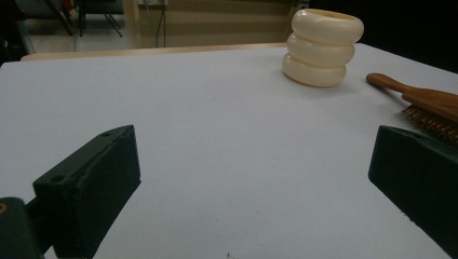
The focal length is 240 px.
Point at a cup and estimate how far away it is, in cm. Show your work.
Location: (323, 49)
Endpoints: (288, 40), (353, 56)
Apparent size = sqrt((353 - 288)**2 + (56 - 40)**2) = 67 px
Actual size ~ 9.9 cm
Distance = focal length * actual size / apparent size = 240 * 9.9 / 67 = 35.5 cm
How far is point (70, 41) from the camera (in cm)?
256.6
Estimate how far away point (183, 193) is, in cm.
17.2
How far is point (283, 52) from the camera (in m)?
0.515
